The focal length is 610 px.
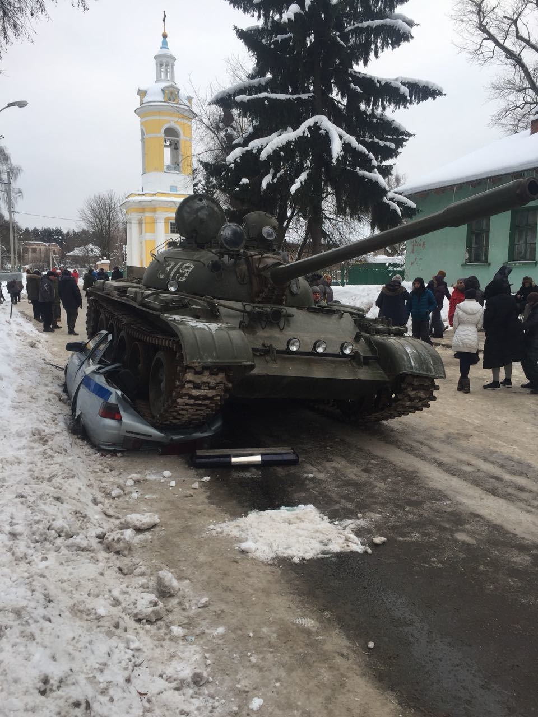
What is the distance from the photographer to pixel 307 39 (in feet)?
57.1

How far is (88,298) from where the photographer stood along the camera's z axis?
12781mm

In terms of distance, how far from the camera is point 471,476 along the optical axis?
19.9 feet

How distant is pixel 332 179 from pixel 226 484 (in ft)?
44.1

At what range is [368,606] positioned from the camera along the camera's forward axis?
3.63 m

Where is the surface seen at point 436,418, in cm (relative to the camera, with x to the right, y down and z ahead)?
(235, 84, 851)

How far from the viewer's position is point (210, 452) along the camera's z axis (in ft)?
19.6

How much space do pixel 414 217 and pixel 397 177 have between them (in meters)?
43.0

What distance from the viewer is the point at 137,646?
300cm

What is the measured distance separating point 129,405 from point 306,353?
1984 millimetres

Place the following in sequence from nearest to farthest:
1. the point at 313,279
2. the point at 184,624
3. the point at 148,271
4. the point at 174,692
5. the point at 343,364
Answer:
the point at 174,692 < the point at 184,624 < the point at 343,364 < the point at 148,271 < the point at 313,279

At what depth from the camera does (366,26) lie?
55.1 ft

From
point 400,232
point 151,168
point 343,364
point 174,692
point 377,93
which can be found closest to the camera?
point 174,692

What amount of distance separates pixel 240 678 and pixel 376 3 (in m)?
18.3

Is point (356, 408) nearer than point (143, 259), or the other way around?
point (356, 408)

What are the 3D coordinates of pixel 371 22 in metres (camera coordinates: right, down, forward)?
(2.83, -9.25, 16.69)

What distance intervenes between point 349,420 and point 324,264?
2293mm

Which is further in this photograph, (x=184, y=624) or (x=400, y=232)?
(x=400, y=232)

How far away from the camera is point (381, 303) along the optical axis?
493 inches

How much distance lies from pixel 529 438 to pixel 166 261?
5295 mm

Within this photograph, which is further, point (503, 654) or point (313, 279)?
point (313, 279)

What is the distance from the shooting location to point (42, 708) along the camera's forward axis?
7.67 ft

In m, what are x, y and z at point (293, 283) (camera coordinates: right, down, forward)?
(0.32, -0.99, 7.98)
